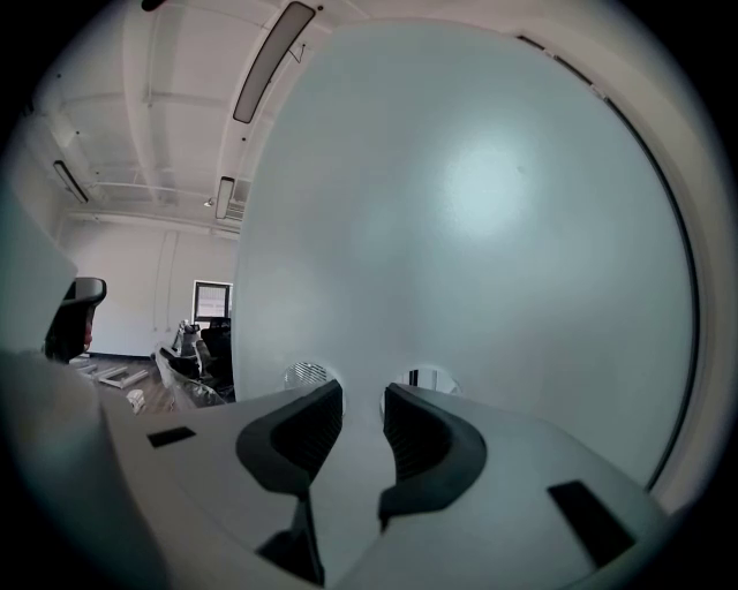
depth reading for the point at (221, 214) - 2.39 metres
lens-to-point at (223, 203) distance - 2.11 metres
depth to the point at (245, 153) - 2.07 metres
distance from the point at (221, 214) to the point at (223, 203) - 0.39 metres
